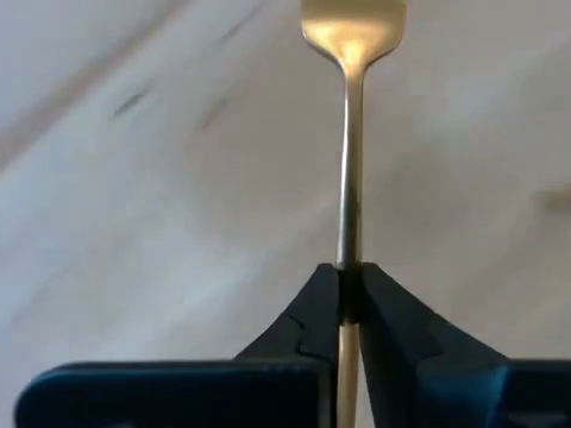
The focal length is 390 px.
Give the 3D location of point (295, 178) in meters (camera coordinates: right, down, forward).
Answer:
(0.004, -0.013, 0.144)

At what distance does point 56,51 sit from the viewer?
0.142 meters

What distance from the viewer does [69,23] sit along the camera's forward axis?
0.139m

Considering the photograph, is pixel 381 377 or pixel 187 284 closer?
pixel 381 377

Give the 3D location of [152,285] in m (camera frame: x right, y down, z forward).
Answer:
(-0.052, 0.029, 0.158)

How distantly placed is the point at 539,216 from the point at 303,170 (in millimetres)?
92

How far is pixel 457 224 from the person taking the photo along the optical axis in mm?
143

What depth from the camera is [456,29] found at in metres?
0.128

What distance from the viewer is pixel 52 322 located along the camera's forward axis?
165 mm

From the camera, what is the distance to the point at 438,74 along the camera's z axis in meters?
0.132

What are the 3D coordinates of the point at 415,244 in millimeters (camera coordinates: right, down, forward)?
(51, 12, 146)

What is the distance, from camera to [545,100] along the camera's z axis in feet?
0.427

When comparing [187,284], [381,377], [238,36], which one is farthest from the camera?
[187,284]

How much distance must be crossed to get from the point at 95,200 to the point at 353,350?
0.369ft

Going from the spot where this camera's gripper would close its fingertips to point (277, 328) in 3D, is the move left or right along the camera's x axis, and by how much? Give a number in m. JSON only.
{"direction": "left", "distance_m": 0.021}

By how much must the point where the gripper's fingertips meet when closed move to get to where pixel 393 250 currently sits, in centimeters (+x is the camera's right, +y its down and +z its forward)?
(2.2, -0.6, 3.9)

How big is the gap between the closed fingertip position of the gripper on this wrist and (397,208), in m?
0.047

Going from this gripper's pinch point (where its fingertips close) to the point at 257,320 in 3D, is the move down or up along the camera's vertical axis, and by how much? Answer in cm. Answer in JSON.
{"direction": "down", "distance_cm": 2.3}

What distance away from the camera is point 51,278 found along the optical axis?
0.529 ft

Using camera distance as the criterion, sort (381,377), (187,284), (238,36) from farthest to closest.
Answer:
(187,284) > (238,36) > (381,377)

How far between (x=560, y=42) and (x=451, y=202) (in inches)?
2.63

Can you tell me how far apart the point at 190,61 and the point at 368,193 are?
0.079 meters

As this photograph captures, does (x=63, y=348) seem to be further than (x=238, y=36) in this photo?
Yes

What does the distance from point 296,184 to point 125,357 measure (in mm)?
103

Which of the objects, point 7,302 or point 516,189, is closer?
point 516,189

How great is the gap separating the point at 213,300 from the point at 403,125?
0.100 metres

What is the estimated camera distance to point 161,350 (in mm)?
164
